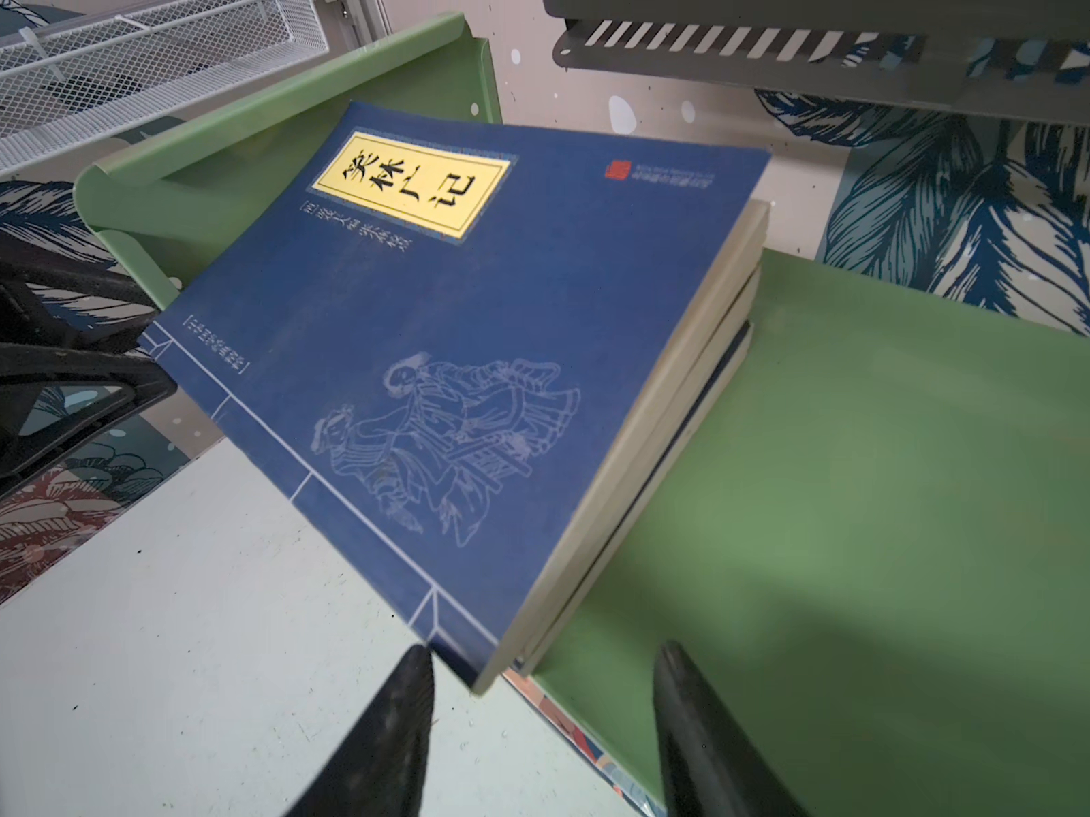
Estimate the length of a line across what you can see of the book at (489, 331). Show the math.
Physical span ≈ 13.7 cm
Opposite edges: (314, 525), (662, 141)
Apparent span = √((662 - 314)² + (525 - 141)²) = 518 px
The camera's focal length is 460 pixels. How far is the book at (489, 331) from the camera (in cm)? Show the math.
Distance from the camera = focal length · physical span / apparent span = 460 · 13.7 / 518 = 12.2 cm
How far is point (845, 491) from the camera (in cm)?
13.9
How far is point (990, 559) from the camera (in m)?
0.122
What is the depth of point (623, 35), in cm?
24.8
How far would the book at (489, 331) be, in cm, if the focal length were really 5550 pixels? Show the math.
Distance from the camera = focal length · physical span / apparent span = 5550 · 13.7 / 518 = 146.8 cm
